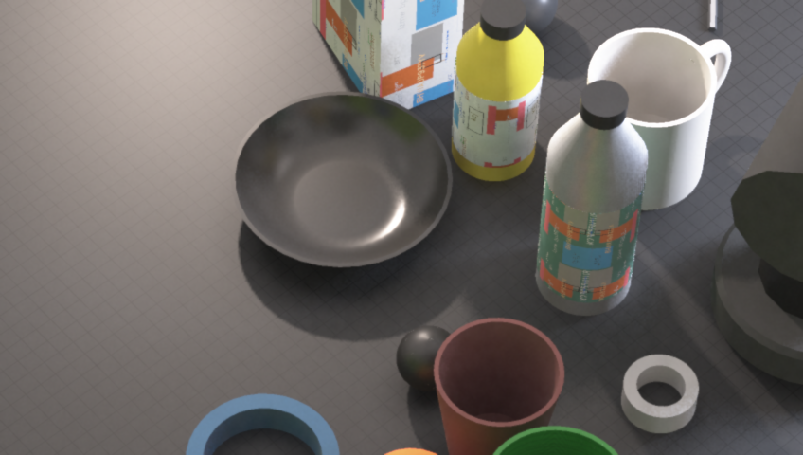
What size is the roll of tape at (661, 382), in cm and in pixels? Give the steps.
True span: about 5.2 cm
Edge pixels: (653, 432), (666, 355)
Apparent span = sqrt((666 - 653)^2 + (432 - 355)^2) = 78 px
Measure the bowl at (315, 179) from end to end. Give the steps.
True span: about 15.0 cm
Edge pixels: (231, 179), (452, 179)
Apparent span = 452 - 231 = 221 px
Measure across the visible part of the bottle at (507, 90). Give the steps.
True span: about 5.7 cm
Edge pixels: (455, 87), (540, 92)
Apparent span = sqrt((540 - 455)^2 + (92 - 87)^2) = 85 px
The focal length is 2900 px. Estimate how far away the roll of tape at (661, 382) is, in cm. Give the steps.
Depth = focal length * true span / apparent span = 2900 * 5.2 / 78 = 193.3 cm
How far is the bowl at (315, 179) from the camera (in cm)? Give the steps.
Depth = focal length * true span / apparent span = 2900 * 15.0 / 221 = 196.8 cm
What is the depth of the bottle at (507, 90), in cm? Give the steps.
Depth = focal length * true span / apparent span = 2900 * 5.7 / 85 = 194.5 cm
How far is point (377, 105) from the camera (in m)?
2.009
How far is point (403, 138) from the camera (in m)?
2.003
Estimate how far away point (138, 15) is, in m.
2.086
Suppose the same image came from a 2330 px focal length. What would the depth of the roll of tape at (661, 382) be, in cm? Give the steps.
Depth = focal length * true span / apparent span = 2330 * 5.2 / 78 = 155.3 cm
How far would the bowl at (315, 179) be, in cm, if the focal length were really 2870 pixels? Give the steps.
Depth = focal length * true span / apparent span = 2870 * 15.0 / 221 = 194.8 cm
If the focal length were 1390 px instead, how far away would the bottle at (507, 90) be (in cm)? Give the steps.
Depth = focal length * true span / apparent span = 1390 * 5.7 / 85 = 93.2 cm
